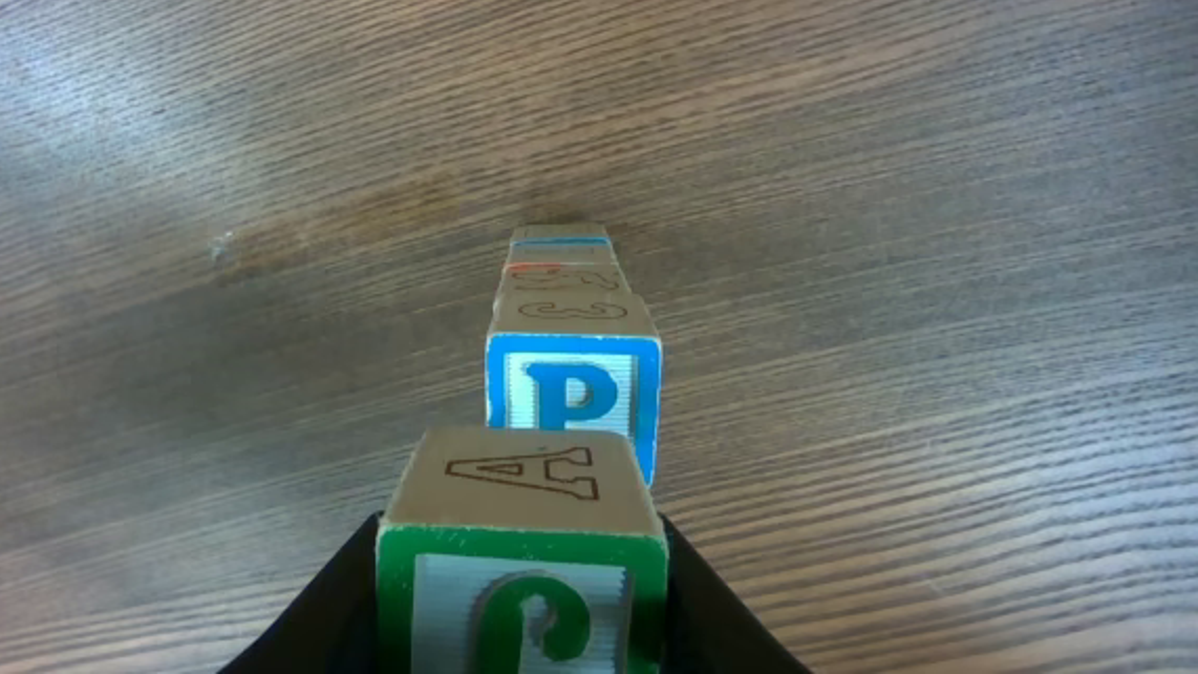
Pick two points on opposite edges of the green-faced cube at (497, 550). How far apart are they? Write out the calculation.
True size ≈ 3.1 cm
Endpoints: (378, 550), (666, 550)
Apparent size = 666 - 378 = 288 px
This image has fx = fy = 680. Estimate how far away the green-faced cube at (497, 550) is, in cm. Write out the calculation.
Depth = focal length * true size / apparent size = 680 * 3.1 / 288 = 7.3 cm
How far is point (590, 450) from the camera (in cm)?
9.1
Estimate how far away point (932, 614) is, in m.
0.26
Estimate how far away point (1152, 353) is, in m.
0.23
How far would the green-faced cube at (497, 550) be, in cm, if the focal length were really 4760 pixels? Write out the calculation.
Depth = focal length * true size / apparent size = 4760 * 3.1 / 288 = 51.2 cm
